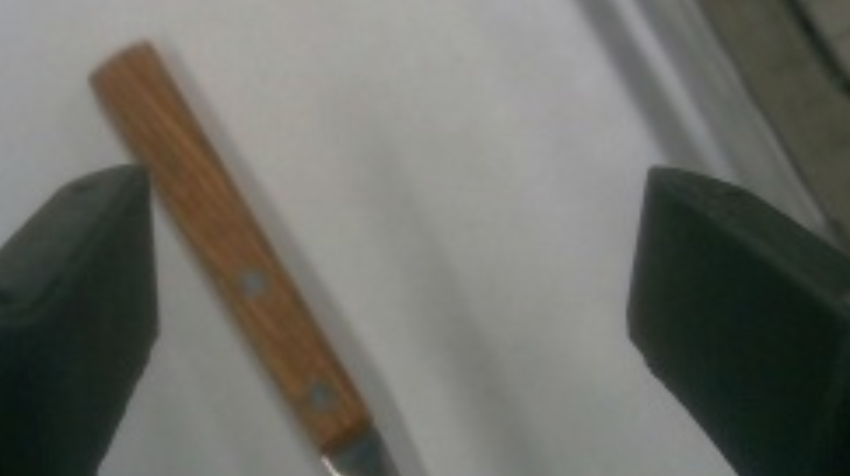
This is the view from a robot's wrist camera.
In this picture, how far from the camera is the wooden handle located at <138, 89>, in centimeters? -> Roughly 17 centimeters from the viewpoint.
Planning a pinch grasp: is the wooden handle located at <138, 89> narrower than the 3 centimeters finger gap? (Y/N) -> Y
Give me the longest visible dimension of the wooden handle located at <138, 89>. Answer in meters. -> Approximately 0.10 meters.
